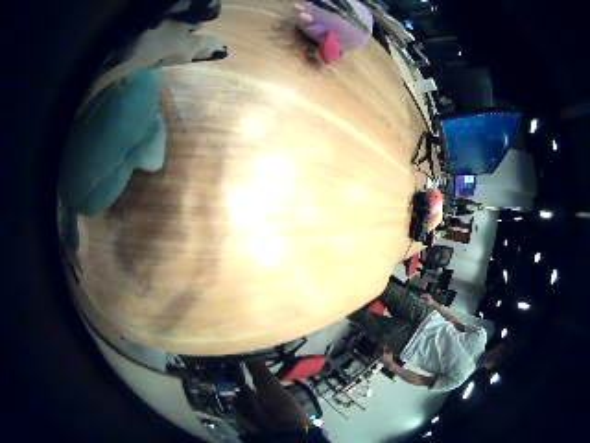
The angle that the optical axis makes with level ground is 60 deg.
